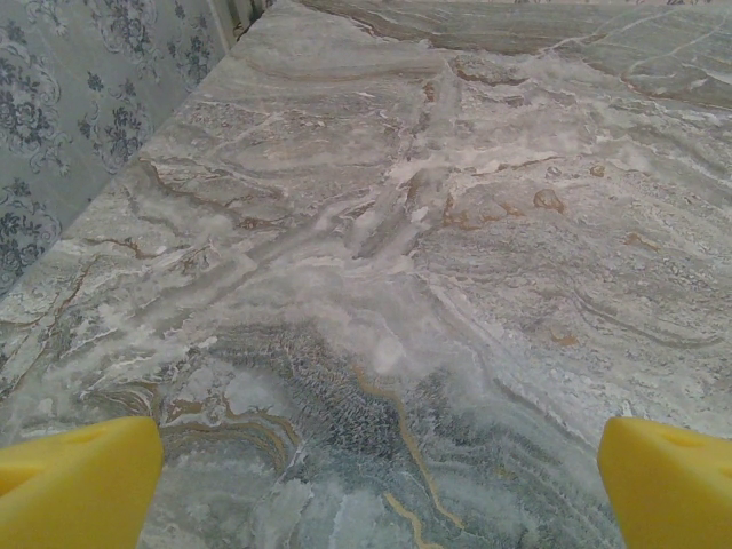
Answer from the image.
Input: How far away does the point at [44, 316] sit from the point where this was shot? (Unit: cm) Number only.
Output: 19.9
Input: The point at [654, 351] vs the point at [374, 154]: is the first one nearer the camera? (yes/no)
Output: yes
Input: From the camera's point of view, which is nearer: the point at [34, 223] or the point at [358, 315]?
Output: point at [358, 315]
